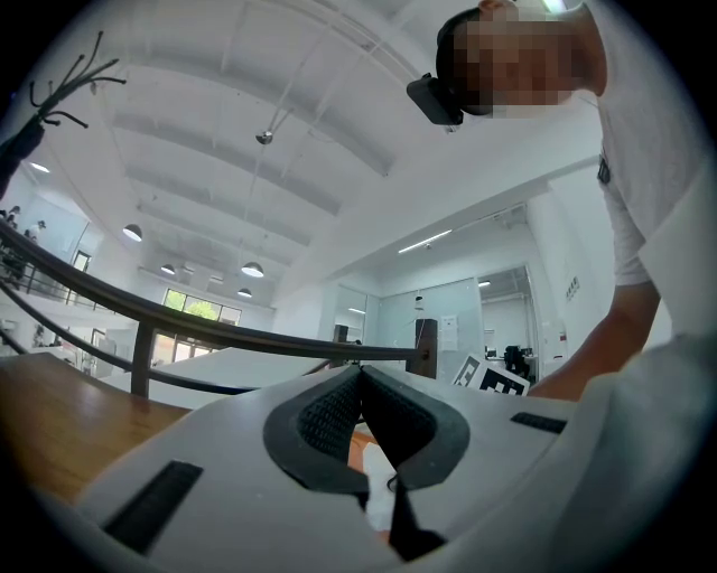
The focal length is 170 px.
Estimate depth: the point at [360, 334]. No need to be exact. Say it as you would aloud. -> Five hundred twenty-two centimetres
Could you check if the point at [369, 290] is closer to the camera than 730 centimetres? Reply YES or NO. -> YES
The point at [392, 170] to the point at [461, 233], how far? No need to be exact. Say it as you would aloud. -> Two hundred thirty-seven centimetres
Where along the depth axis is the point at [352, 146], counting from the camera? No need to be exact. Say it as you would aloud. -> Two hundred forty-six centimetres
